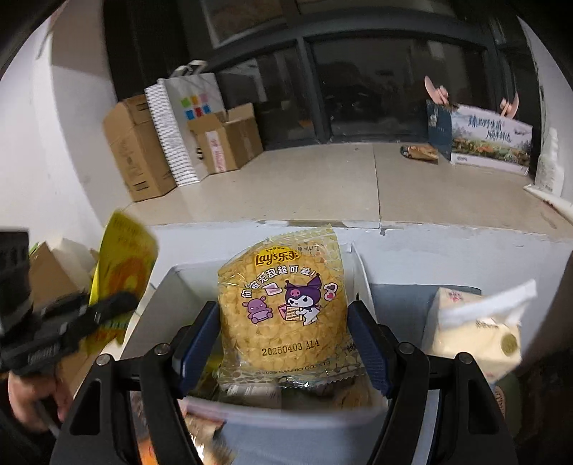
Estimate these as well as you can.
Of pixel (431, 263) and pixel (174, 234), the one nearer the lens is pixel (431, 263).
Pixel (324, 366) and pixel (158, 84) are thirty-one inches apart.
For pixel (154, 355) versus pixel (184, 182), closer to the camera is pixel (154, 355).
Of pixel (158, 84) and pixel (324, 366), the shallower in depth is pixel (324, 366).
